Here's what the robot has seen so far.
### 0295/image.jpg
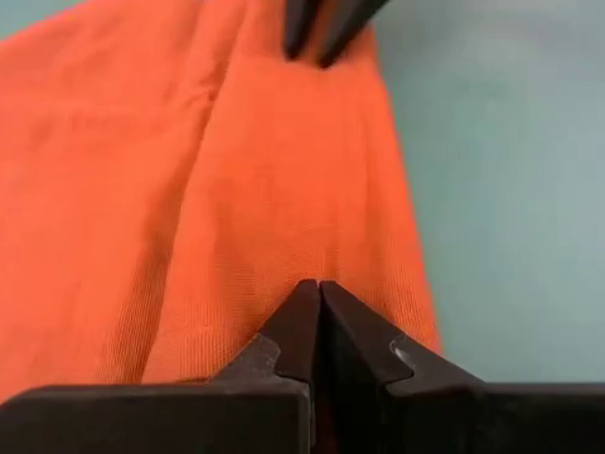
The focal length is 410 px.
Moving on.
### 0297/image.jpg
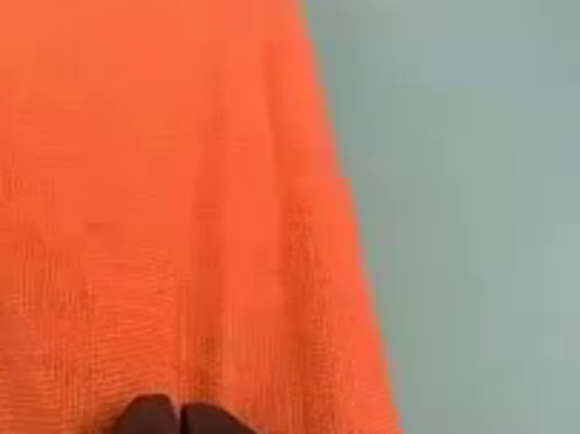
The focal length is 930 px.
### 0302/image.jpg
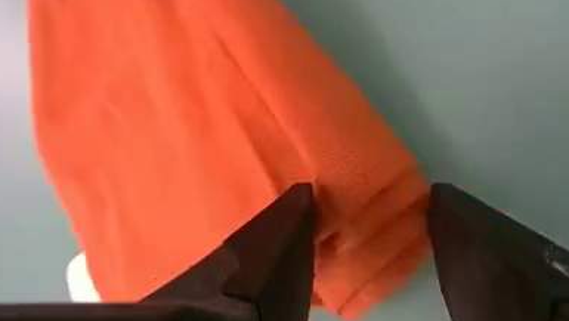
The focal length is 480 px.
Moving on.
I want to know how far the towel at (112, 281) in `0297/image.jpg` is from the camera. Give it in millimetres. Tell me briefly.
Close to 122 mm.
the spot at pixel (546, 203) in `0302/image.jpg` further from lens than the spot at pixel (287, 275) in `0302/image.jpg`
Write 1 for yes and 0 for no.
1
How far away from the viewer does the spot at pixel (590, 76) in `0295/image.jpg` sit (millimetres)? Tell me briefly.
I'd estimate 187 mm.
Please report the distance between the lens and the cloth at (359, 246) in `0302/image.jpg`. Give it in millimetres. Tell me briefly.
113 mm or so.
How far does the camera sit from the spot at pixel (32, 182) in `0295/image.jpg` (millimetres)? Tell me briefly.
I'd estimate 156 mm.
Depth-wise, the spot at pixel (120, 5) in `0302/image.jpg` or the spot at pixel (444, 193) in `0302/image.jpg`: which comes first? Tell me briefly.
That would be the spot at pixel (444, 193) in `0302/image.jpg`.
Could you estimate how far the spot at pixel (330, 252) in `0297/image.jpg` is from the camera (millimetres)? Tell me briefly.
That's 139 mm.
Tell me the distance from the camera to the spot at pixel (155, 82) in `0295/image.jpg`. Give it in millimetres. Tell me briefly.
Around 182 mm.
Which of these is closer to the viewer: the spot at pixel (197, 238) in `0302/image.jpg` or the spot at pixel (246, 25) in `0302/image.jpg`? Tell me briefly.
the spot at pixel (246, 25) in `0302/image.jpg`
